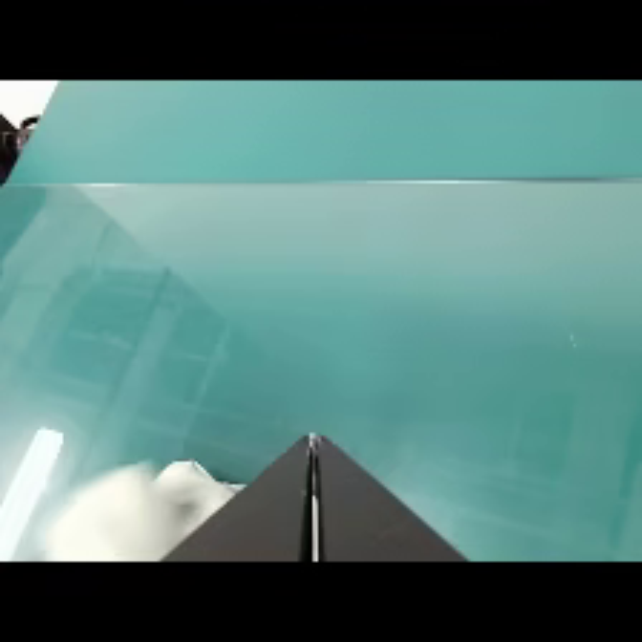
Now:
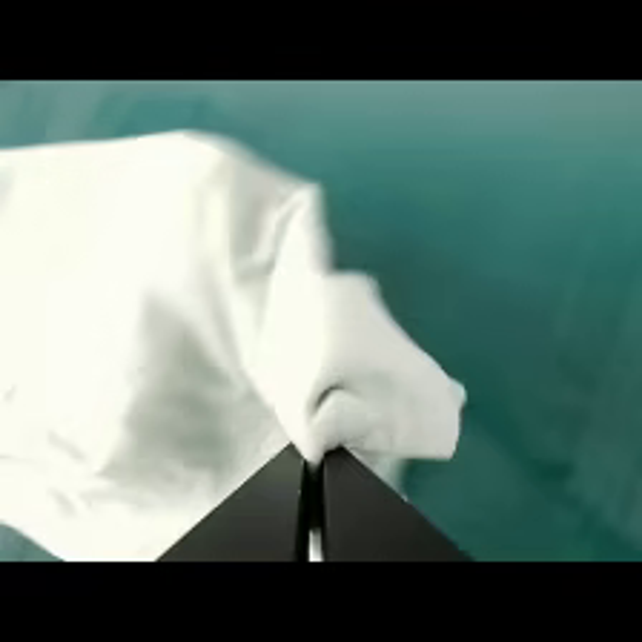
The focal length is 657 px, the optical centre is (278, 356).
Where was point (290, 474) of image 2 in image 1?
on the gripper
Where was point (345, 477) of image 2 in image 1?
on the gripper
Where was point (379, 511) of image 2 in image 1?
on the gripper
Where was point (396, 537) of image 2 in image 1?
on the gripper
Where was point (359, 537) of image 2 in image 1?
on the gripper
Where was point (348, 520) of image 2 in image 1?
on the gripper
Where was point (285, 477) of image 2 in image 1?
on the gripper
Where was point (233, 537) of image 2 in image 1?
on the gripper
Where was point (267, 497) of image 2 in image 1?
on the gripper
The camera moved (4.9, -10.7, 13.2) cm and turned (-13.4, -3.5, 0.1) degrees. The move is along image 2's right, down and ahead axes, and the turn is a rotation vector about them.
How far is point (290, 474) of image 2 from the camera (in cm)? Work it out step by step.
Match in image 1: it moves with the camera, so can't triangulate
Depth by eye ≈ 14.0 cm
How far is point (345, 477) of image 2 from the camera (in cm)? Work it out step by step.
Match in image 1: it moves with the camera, so can't triangulate
Depth by eye ≈ 13.8 cm
